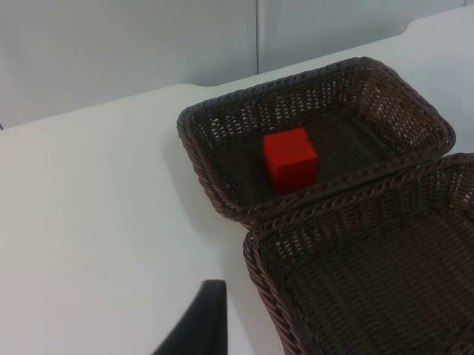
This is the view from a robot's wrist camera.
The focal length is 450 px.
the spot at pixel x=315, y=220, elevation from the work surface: 50 millimeters
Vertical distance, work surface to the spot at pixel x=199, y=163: 70 millimeters
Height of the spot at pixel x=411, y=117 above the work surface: 52 millimeters
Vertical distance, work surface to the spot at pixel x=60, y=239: 0 millimeters
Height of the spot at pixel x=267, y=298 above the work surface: 61 millimeters
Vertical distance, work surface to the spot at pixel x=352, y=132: 16 millimeters
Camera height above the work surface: 441 millimeters
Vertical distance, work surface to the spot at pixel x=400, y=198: 43 millimeters
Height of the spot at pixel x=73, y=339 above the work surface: 0 millimeters
